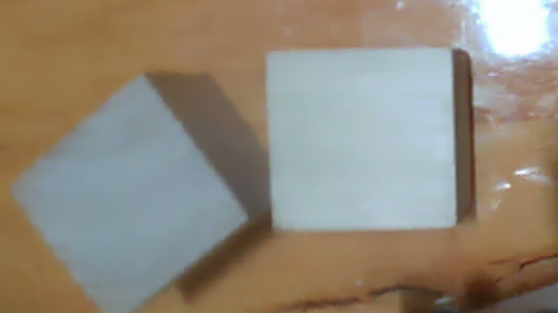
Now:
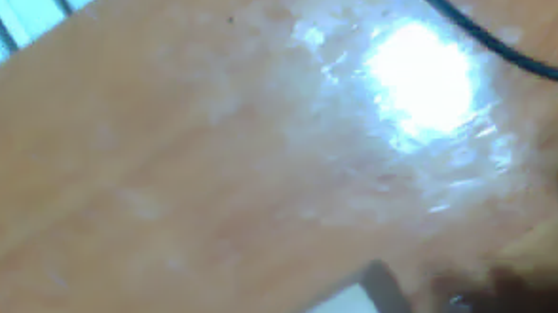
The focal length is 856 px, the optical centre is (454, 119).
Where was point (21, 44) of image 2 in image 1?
out of view
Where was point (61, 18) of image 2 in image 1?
out of view
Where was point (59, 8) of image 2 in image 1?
out of view
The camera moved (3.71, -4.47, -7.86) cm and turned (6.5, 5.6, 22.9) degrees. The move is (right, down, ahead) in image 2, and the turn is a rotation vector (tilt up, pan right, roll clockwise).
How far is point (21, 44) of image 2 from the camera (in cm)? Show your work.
Same point in image 1: out of view, so can't triangulate
Estimated depth ~ 35.6 cm
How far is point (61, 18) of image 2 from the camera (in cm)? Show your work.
Same point in image 1: out of view, so can't triangulate
Estimated depth ~ 35.6 cm
